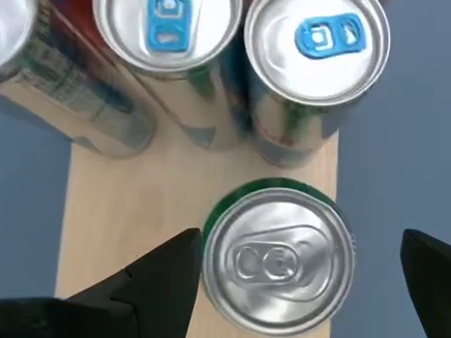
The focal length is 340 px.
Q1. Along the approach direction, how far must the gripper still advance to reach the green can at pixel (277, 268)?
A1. 9 millimeters.

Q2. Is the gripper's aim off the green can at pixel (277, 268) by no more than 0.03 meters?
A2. Yes.

